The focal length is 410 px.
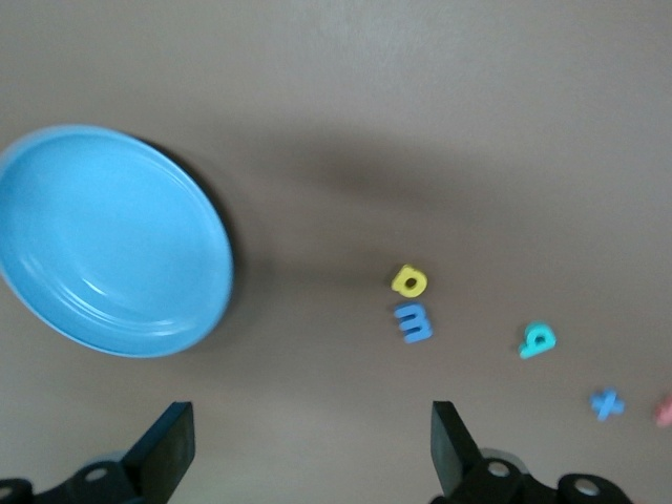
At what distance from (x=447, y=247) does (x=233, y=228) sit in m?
0.18

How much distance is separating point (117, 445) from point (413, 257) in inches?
15.21

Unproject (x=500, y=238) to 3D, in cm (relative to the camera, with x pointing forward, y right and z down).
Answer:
(32.6, 12.9, -1.4)

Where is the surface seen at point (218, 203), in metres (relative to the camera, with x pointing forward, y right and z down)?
(0.329, -0.097, -0.043)

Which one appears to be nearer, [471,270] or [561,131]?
[561,131]

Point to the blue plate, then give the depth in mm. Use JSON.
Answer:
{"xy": [110, 243], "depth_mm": 344}

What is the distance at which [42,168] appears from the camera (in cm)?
31.6

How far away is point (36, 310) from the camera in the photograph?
348 mm

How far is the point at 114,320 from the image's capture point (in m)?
0.37

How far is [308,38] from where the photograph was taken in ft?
0.91

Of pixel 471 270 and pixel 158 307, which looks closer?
pixel 471 270

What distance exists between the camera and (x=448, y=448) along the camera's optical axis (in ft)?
0.41

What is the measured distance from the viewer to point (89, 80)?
0.978 ft

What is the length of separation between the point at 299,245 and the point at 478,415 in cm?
24.3

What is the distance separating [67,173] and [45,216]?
0.05 m

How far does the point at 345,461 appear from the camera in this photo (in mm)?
432

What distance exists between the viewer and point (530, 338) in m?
0.35

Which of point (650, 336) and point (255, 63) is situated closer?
point (255, 63)
